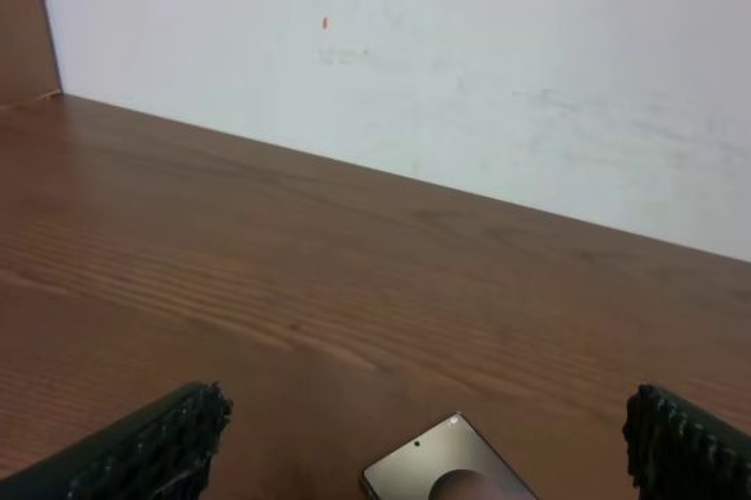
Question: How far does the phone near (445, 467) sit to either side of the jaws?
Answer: Right 12 mm.

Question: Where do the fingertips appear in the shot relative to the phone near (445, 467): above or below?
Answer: Above.

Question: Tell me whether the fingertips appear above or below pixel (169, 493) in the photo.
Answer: Above.

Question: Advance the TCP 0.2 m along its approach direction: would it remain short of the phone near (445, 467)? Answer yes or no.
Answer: No.

